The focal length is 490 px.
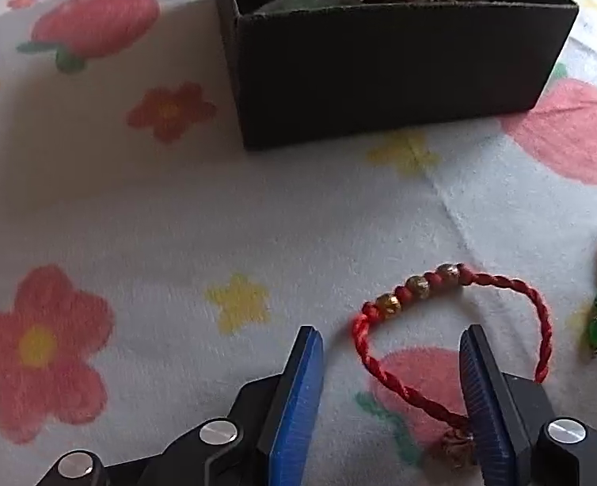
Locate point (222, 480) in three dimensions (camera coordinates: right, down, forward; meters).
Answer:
(-0.014, 0.040, 0.075)

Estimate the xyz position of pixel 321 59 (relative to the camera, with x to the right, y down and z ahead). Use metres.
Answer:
(0.006, -0.056, 0.143)

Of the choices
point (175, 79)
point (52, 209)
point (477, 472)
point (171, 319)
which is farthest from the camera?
point (175, 79)

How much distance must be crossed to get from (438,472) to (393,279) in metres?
0.059

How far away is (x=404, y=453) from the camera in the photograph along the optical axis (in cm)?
11.8

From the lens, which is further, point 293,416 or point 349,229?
point 349,229

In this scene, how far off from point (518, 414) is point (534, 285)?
0.077 meters

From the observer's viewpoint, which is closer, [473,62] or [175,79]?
[473,62]

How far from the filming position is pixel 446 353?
133 millimetres

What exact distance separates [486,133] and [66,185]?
16.4 centimetres

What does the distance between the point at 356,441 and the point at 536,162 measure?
0.127 metres

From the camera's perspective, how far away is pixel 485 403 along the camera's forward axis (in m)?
0.086

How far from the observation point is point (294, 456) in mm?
86

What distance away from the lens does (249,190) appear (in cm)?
16.4

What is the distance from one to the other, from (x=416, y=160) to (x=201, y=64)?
0.104 meters

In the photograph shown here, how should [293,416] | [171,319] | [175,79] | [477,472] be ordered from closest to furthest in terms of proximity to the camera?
1. [293,416]
2. [477,472]
3. [171,319]
4. [175,79]

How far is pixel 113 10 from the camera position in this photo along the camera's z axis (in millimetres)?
230

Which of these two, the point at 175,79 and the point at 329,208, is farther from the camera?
the point at 175,79

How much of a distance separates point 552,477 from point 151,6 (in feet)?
0.860

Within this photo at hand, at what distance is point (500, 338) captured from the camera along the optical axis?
0.443ft

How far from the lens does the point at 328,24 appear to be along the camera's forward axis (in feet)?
0.435

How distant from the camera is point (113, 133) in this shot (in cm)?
17.9

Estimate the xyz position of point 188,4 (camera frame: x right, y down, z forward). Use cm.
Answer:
(-6.2, -12.3, 23.1)
